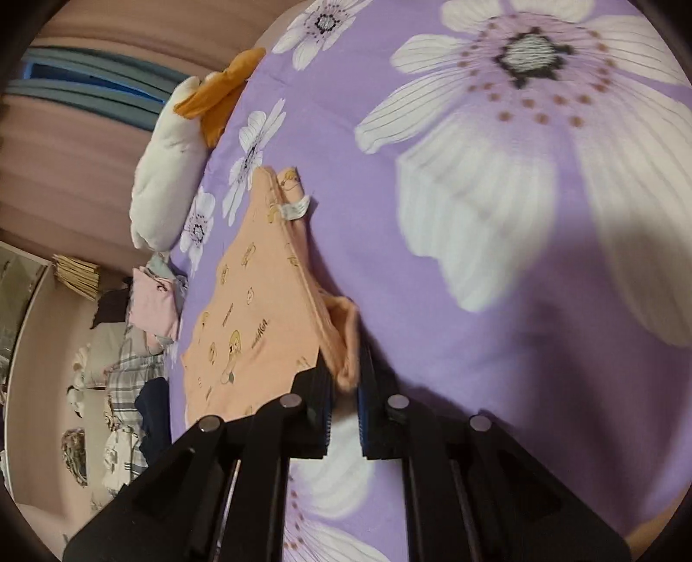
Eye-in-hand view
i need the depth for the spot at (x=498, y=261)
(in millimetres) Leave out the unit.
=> 79
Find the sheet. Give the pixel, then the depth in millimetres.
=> (x=433, y=260), 101 millimetres
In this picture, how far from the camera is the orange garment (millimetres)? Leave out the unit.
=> 189
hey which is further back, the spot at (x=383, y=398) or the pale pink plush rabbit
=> pale pink plush rabbit not visible
